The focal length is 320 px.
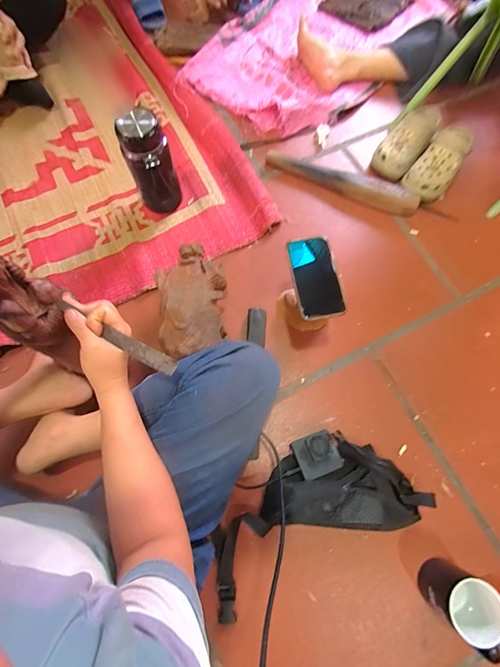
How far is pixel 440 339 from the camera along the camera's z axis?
0.68 m

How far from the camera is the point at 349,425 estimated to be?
24.94 inches

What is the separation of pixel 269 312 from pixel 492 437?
501 mm

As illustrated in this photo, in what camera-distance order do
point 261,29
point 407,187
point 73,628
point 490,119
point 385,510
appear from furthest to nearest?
point 261,29
point 490,119
point 407,187
point 385,510
point 73,628

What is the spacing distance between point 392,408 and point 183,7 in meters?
1.28

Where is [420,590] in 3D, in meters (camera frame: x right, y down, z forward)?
(0.285, 0.429, 0.532)

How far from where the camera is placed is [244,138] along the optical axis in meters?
0.87

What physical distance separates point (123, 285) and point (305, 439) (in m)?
0.52

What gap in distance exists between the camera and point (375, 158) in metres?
0.78

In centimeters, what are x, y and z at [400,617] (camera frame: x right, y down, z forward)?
(24.7, 46.6, 52.3)

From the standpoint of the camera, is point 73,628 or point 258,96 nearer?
point 73,628

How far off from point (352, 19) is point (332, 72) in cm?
30.6

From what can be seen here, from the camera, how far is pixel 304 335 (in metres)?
0.69

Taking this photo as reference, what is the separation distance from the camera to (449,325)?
0.69 meters

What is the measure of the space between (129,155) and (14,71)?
0.54 metres

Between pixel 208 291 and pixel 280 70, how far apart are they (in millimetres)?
745

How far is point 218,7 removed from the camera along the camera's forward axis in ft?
3.15

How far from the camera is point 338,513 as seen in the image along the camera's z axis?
52.8 cm

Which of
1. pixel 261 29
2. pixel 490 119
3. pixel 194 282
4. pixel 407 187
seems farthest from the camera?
pixel 261 29

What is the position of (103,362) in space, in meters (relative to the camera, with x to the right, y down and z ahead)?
(-0.180, 0.036, 0.391)

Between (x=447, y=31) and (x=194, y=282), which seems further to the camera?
(x=447, y=31)

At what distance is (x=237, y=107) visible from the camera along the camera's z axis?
0.89 m

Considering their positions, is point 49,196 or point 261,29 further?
point 261,29
